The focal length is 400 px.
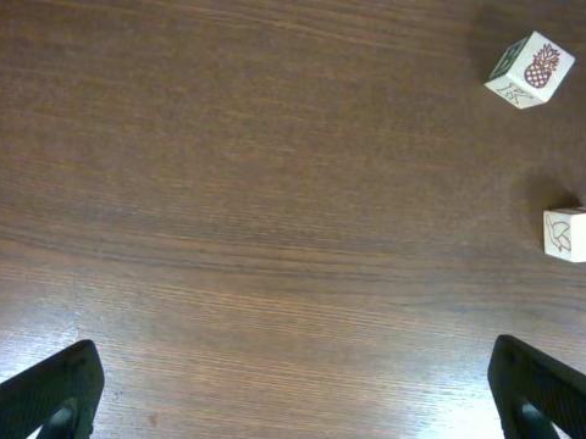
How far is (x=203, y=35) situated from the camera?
0.845 feet

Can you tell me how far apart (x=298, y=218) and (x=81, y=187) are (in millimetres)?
148

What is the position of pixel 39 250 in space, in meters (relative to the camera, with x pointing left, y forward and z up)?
(0.174, 0.273, -0.021)

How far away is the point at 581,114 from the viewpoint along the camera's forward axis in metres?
0.261

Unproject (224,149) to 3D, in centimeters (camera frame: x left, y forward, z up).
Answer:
(4.6, 26.5, 4.7)

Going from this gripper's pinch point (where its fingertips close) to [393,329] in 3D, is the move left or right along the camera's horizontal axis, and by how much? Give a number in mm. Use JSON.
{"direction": "right", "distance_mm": 71}

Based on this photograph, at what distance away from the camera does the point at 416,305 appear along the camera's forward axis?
0.276 metres

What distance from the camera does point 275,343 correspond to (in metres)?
0.279

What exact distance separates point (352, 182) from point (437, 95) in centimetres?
8.0

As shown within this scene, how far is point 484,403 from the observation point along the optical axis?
0.284m

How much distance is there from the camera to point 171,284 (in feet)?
0.902

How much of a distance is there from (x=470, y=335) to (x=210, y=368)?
7.33 inches

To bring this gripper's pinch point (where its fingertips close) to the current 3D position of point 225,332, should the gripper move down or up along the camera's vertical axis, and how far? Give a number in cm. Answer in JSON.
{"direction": "down", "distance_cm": 4.5}

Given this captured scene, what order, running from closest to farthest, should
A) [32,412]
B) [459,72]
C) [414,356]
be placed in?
[32,412], [459,72], [414,356]

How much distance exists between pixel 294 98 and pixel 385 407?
0.227 metres

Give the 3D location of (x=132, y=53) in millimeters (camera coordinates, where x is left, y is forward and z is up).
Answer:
(105, 259, 109)

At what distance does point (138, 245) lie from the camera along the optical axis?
27.2 cm

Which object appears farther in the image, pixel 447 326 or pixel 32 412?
pixel 447 326

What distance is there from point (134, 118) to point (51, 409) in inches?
8.68

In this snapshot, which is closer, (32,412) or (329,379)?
(32,412)

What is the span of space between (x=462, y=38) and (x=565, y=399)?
9.79 inches

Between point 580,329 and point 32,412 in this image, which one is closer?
point 32,412

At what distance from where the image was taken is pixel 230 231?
0.271 metres

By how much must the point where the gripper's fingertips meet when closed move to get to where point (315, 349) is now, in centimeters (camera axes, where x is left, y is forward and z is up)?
(-1.6, 18.4, -5.8)

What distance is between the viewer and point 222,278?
0.899 ft

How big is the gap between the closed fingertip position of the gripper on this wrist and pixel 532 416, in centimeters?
5.2

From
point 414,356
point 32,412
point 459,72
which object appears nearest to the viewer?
point 32,412
